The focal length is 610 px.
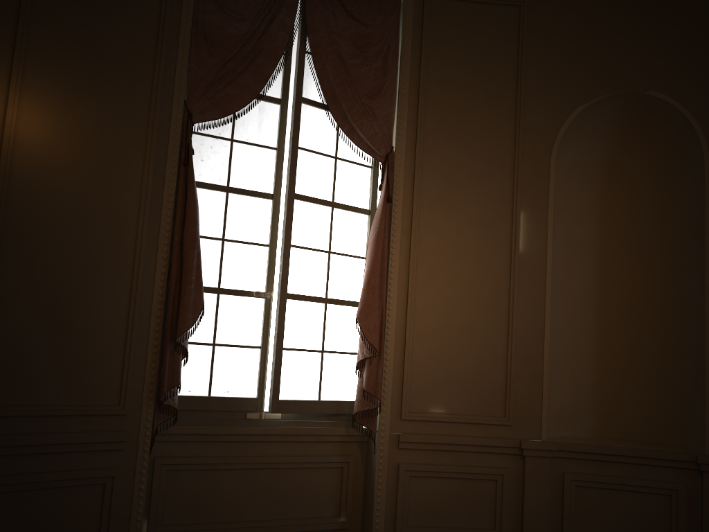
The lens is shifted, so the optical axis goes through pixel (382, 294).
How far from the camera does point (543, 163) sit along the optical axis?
4.01 metres

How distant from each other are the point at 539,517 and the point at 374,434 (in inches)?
43.8

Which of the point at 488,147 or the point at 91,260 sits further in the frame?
the point at 488,147

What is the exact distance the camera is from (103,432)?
9.96 feet

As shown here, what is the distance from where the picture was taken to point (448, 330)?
387cm

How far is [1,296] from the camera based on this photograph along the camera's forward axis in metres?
2.78

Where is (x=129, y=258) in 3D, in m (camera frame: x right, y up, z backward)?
(-1.31, 0.18, -3.19)

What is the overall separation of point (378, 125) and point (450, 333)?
1.41 meters

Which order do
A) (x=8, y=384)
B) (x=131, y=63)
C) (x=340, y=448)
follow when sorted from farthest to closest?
(x=340, y=448), (x=131, y=63), (x=8, y=384)

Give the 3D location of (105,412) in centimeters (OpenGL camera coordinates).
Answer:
(-138, -59, -305)

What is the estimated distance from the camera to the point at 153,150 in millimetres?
3267

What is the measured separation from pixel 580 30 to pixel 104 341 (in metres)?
3.52

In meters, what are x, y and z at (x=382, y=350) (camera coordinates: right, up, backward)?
(0.00, -0.34, -3.71)

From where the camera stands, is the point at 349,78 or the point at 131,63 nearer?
the point at 131,63

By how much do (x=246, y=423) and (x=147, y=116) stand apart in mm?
1814

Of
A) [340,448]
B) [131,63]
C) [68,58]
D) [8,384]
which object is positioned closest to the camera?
[8,384]

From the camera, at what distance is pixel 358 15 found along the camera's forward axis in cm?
392

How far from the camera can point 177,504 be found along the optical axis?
3481 mm

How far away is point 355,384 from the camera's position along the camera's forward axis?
13.0 feet

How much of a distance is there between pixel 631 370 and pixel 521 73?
7.01ft

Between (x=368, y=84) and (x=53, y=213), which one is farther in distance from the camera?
(x=368, y=84)

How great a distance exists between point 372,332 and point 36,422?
1797 mm

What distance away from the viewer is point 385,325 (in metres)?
3.81
